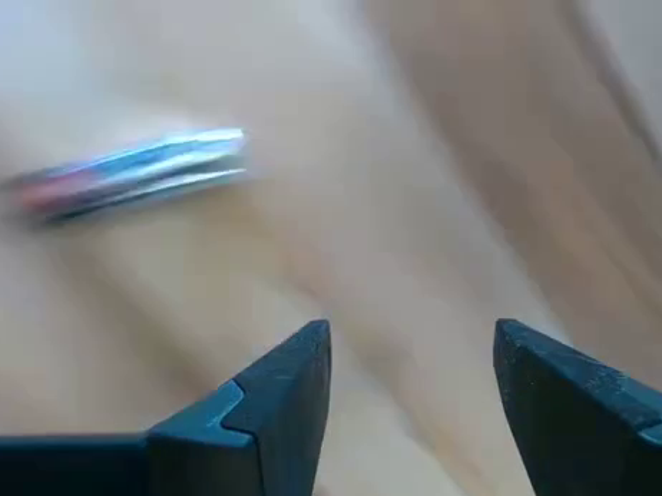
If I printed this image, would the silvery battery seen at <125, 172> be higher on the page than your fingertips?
Yes.
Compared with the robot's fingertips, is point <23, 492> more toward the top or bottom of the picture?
Point <23, 492> is nearer the bottom of the picture than the robot's fingertips.
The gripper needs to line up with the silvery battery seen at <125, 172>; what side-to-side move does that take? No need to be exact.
My estimate is 7 centimetres left.
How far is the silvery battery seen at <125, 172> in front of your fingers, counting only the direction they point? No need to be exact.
2 centimetres more.
